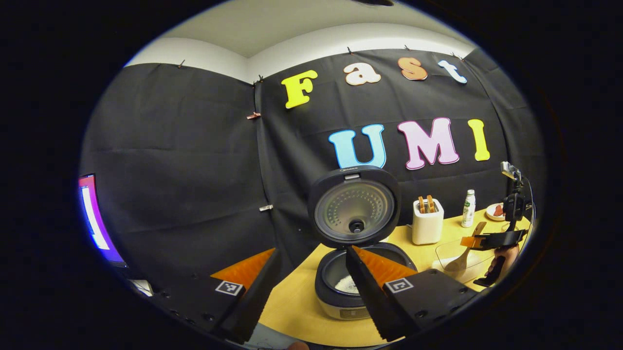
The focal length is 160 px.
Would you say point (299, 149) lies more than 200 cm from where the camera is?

No.

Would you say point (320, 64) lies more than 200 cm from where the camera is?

No.

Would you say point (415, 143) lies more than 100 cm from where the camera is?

No.

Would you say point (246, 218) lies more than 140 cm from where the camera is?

No.

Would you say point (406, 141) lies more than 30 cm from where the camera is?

Yes.

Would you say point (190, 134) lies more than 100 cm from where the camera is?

No.

